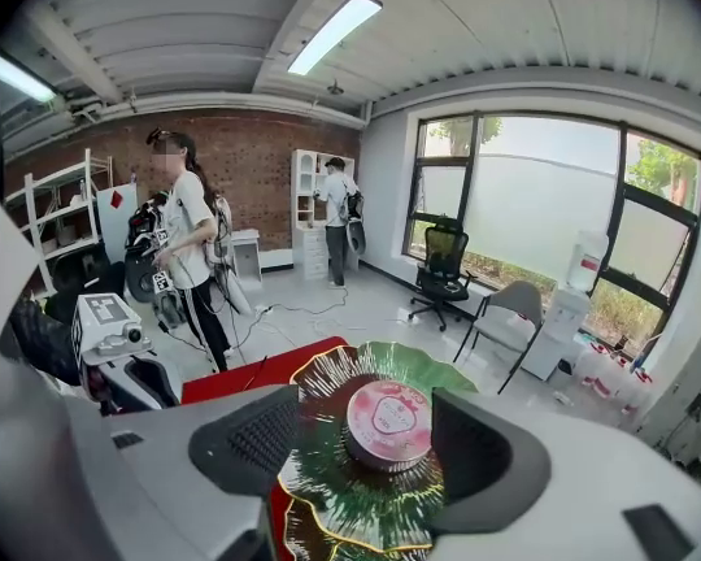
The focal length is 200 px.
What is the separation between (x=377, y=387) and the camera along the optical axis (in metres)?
0.149

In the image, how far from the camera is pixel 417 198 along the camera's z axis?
3016 mm

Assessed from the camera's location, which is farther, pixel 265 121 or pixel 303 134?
pixel 303 134

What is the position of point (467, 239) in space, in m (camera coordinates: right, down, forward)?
(1.407, -0.510, 2.120)

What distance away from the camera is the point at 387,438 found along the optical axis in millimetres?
109

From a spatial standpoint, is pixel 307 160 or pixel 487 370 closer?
pixel 487 370

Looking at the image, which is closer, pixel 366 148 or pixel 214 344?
pixel 214 344

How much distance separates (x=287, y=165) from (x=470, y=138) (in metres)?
2.729

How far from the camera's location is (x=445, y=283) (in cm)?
208.9

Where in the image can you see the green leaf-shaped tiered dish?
[339, 501]

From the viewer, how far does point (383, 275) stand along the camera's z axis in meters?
3.444

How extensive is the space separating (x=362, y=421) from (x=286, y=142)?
3.646 meters

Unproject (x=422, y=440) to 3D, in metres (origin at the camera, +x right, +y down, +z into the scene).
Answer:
(0.049, 0.112, 0.107)

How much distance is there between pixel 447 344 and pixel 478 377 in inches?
18.16

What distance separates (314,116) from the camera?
262.2 centimetres

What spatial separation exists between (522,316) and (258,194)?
12.144ft

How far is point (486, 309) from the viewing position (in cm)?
148.5

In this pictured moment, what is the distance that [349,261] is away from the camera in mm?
3643

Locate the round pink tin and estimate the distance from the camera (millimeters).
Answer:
[388,420], 122 millimeters
